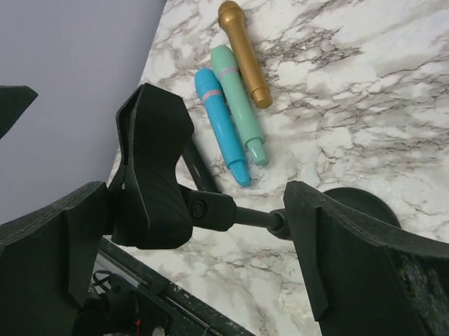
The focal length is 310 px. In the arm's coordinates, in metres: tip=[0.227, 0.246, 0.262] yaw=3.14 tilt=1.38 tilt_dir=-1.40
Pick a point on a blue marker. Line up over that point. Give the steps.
Blue marker: at (209, 88)
Where the gripper would land: (368, 243)
Gap right in the image ≈ -0.184 m
Gap up in the image ≈ 0.269 m
Image right, in the arm's axes = (cos(yaw), sin(yaw)) = (cos(3.14), sin(3.14)) = (-1.000, 0.002)
Image up, in the arm's axes = (-sin(yaw), cos(yaw)) = (-0.002, -1.000)
Move = gap right * image right + gap up * image up = -0.184 * (-1.000, 0.002) + 0.269 * (-0.002, -1.000) = (0.183, -0.269) m
Goal = tip + move = (0.227, 0.246) + (0.183, -0.269) = (0.410, -0.023) m
Length of the move = sqrt(0.183^2 + (-0.269)^2) = 0.325 m
Lined up before moving (within 0.02 m)? 0.325 >= 0.02, so no
